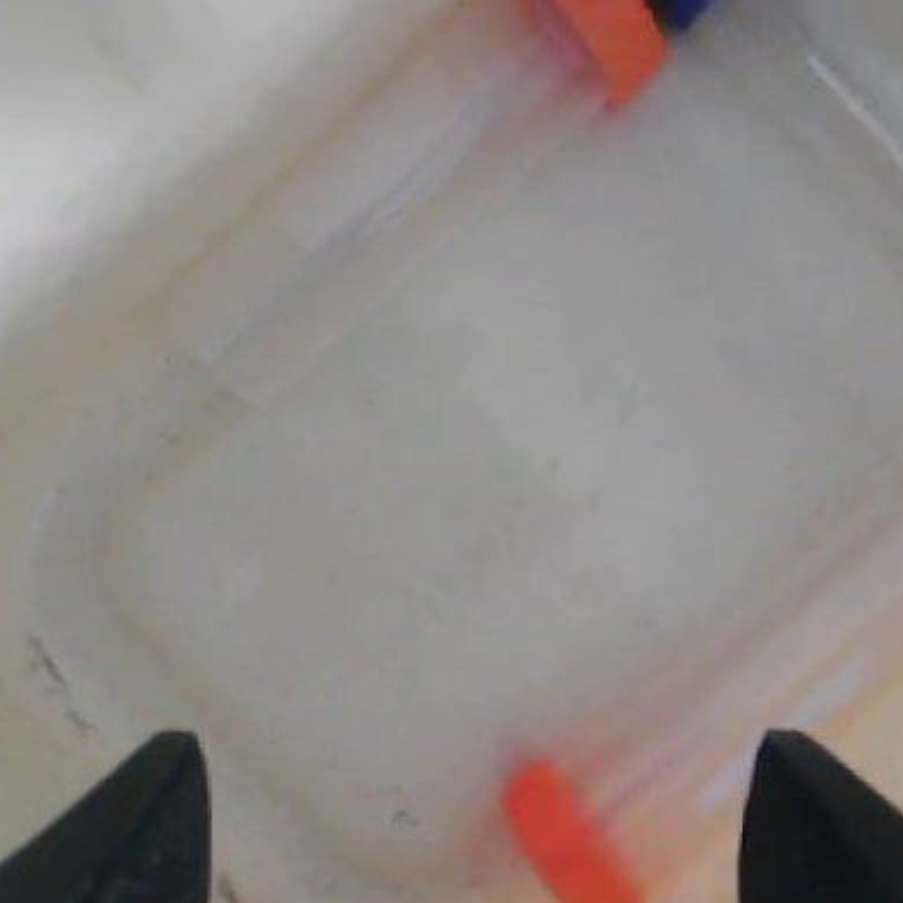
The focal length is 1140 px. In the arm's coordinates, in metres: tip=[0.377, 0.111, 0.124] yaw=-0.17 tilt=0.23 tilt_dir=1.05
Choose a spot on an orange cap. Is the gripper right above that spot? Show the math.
Orange cap: at (571, 850)
Going straight down, the gripper lands at: (428, 578)
Offset right in the picture ≈ 0.030 m
Offset up in the picture ≈ -0.059 m
Picture right, in the arm's axes = (cos(yaw), sin(yaw)) = (cos(-0.17), sin(-0.17)) = (0.986, -0.169)
Picture up, in the arm's axes = (-sin(yaw), cos(yaw)) = (0.169, 0.986)
Move = offset right · picture right + offset up · picture up = 0.030 · (0.986, -0.169) + (-0.059) · (0.169, 0.986) = (0.020, -0.063) m
New position = tip + move = (0.377, 0.111) + (0.020, -0.063) = (0.397, 0.048) m
Distance to move = √(0.020² + (-0.063)²) = 0.066 m
Lined up (within 0.02 m)? 0.066 ≥ 0.02, so no
